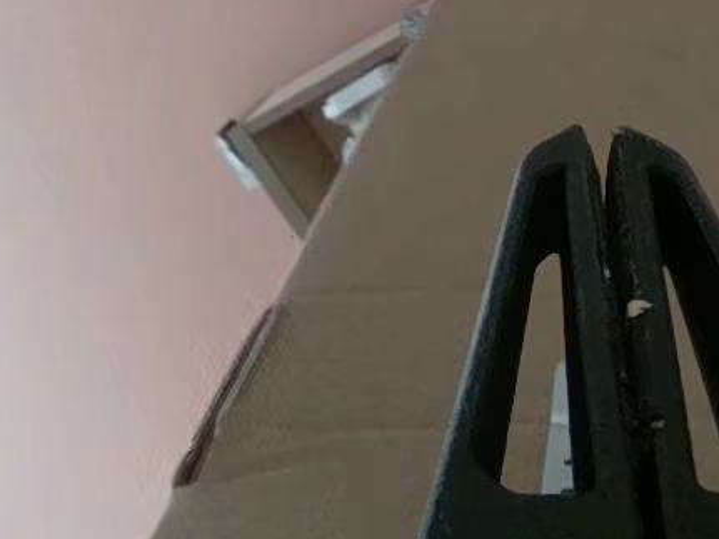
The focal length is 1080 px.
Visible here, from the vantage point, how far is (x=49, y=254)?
65.46 inches

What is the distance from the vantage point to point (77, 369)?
1.742 m

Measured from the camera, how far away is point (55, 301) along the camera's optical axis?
1.696m

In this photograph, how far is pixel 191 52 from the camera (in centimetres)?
146.6

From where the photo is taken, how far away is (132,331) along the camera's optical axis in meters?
1.687

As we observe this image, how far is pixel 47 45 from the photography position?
4.967 ft

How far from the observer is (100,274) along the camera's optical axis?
1656 mm

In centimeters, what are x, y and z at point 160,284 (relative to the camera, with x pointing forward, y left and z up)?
(163.9, 28.6, -1.8)

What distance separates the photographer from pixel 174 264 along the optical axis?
161.9 centimetres

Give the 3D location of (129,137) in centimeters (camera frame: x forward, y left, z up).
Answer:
(154.6, 31.6, 18.8)

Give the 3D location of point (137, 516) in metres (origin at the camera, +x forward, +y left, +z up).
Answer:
(1.850, 0.355, -0.400)

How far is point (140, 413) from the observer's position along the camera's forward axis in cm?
175.0
